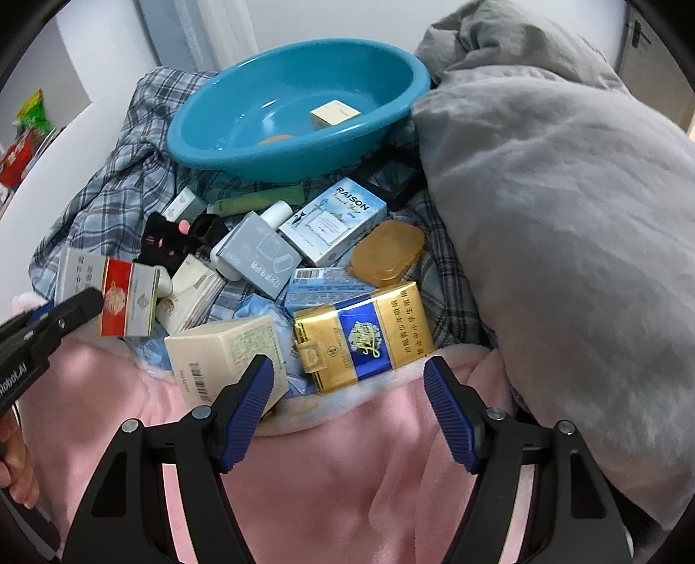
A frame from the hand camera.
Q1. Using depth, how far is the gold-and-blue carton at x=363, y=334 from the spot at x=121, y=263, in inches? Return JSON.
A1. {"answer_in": 7.1}

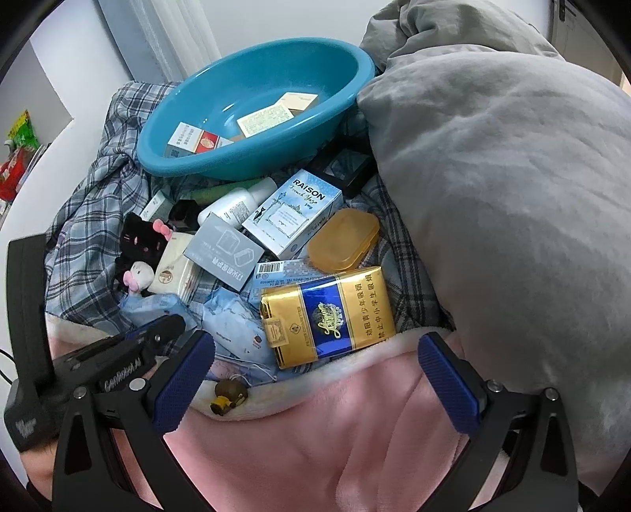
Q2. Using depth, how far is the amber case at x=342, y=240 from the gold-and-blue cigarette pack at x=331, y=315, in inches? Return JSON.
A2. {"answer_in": 2.5}

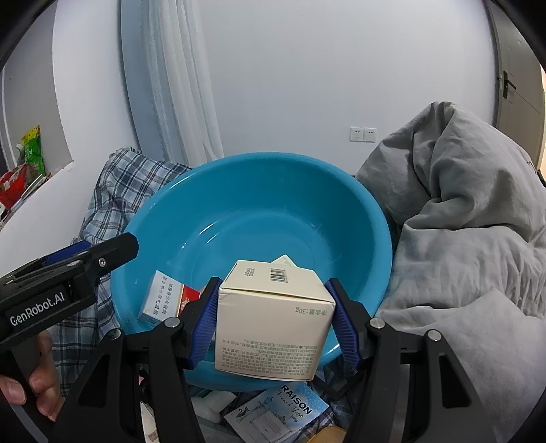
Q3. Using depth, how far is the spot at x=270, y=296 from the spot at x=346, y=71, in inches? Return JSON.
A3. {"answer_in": 49.2}

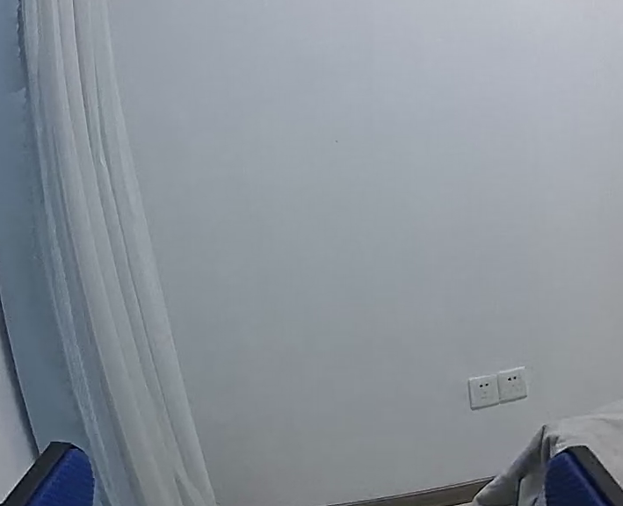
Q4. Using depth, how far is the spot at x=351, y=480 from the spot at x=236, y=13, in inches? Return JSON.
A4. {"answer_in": 54.4}

